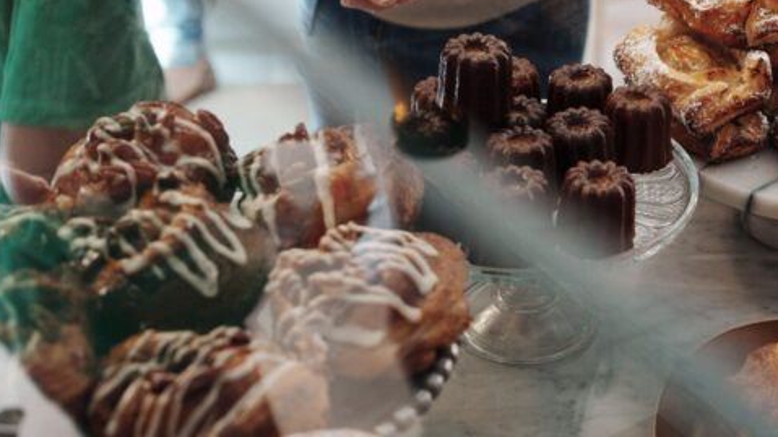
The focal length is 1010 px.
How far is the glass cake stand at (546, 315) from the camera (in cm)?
90.3
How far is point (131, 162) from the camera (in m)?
0.63
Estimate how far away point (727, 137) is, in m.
1.02
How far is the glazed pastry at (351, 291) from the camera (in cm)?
58.1
